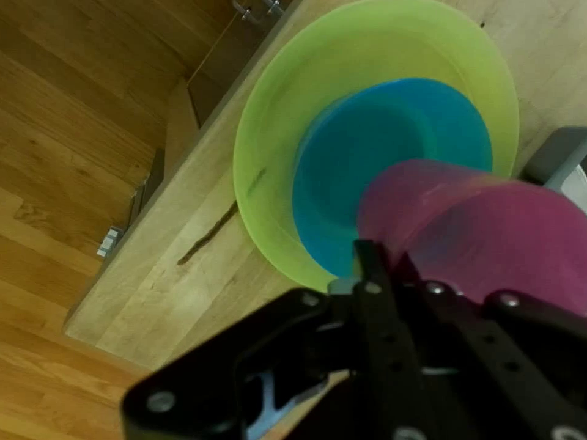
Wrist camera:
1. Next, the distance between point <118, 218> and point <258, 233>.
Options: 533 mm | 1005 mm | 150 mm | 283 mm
1005 mm
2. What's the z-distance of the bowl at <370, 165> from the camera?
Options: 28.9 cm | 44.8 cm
28.9 cm
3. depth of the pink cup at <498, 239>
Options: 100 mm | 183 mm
183 mm
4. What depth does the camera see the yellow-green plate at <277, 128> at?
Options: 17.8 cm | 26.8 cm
26.8 cm
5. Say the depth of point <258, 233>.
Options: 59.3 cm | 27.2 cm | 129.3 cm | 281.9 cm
27.2 cm
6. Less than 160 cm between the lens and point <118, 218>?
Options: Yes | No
Yes
